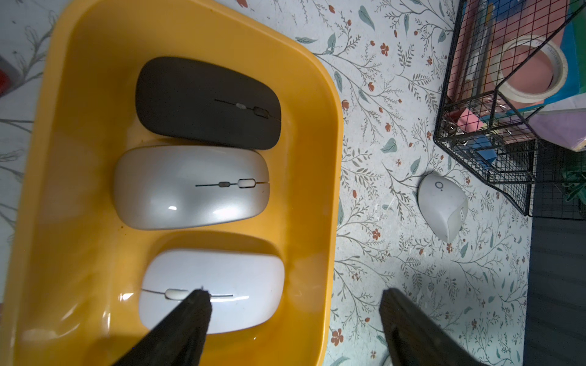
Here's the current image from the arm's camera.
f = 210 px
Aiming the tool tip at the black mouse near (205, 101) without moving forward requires 0.064m left and 0.070m up.
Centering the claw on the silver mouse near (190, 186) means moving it 0.072m left and 0.020m up.
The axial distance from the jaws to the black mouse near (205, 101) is 0.100m.
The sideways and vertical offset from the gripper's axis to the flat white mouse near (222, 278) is 0.052m left and 0.041m down.
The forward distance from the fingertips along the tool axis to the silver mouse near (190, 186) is 0.066m.
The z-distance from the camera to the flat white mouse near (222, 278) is 0.153m.
